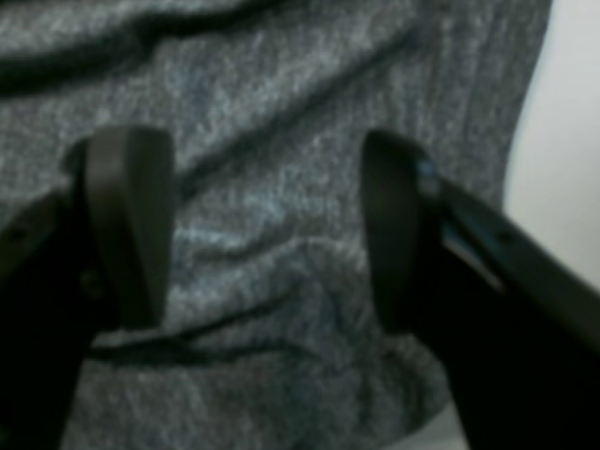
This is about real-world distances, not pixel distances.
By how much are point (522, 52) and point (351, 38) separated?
0.065 metres

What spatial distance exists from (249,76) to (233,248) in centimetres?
6.3

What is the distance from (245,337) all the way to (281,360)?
0.014m

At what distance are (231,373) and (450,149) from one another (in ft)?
0.358

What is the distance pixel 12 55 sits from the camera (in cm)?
16.2

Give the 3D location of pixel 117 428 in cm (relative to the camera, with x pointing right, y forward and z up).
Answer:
(-5.9, 15.5, -6.6)

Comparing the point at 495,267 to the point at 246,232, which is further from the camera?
the point at 246,232

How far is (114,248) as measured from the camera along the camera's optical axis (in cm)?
8.1

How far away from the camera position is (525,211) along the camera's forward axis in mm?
180

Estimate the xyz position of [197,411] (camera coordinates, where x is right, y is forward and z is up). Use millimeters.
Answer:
(-34, 158, -61)

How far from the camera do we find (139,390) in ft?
0.516

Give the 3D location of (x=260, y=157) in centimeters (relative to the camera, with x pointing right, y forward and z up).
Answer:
(-1.5, 17.2, 2.4)

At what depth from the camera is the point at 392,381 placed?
0.165m

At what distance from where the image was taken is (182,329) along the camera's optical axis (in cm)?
15.8

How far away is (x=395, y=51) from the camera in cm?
18.0

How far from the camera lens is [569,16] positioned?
0.189 metres

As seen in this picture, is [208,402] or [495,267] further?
[208,402]

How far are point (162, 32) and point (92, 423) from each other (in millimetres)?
138

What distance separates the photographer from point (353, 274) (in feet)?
0.539

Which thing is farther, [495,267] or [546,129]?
[546,129]

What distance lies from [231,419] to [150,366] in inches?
1.25
